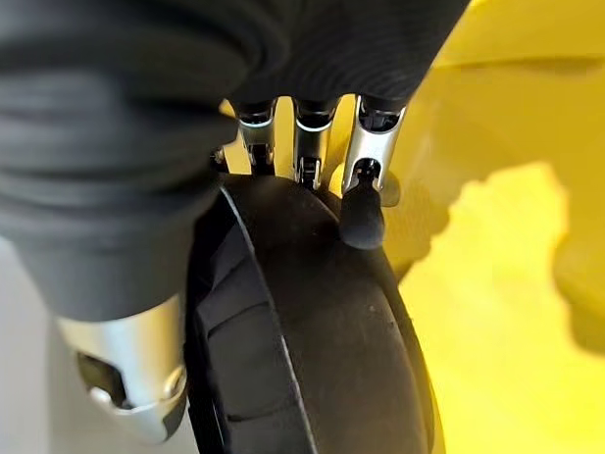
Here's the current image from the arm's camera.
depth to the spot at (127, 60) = 4 cm
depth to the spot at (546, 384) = 14 cm
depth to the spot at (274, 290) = 9 cm
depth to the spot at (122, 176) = 4 cm
